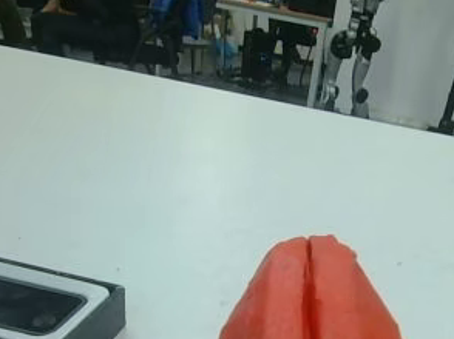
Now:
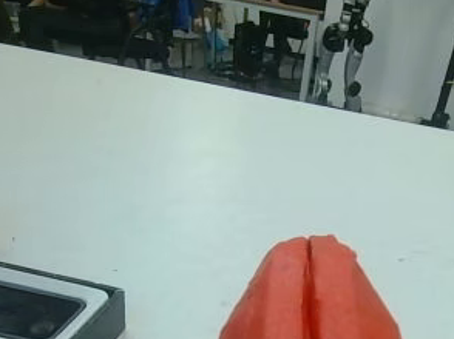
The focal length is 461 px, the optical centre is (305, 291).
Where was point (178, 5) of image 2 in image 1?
[188, 12]
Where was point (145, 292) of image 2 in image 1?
[146, 289]
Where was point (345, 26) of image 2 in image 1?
[353, 34]
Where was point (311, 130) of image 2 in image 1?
[315, 134]
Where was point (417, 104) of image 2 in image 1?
[425, 111]
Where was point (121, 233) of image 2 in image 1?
[125, 233]
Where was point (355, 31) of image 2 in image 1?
[363, 38]
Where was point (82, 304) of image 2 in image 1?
[83, 300]
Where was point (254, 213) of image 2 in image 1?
[256, 215]
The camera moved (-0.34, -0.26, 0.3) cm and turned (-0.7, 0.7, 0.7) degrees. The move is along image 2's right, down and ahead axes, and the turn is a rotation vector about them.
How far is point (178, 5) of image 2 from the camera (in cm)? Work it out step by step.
Same point in image 1: (188, 12)
Lens distortion: small
Without the rotation = (188, 12) rotated by (0.7, -0.7, -0.7) degrees = (178, 5)
Parallax in x = 178 - 178 = 0 px, too small to triangulate
Depth ≈ 215.9 cm
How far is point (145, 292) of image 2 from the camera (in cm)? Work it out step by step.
Same point in image 1: (146, 289)
Lens distortion: small
Without the rotation = (146, 289) rotated by (0.7, -0.7, -0.7) degrees = (140, 285)
Parallax in y = 285 - 292 = -7 px, too small to triangulate
Depth ≈ 22.3 cm
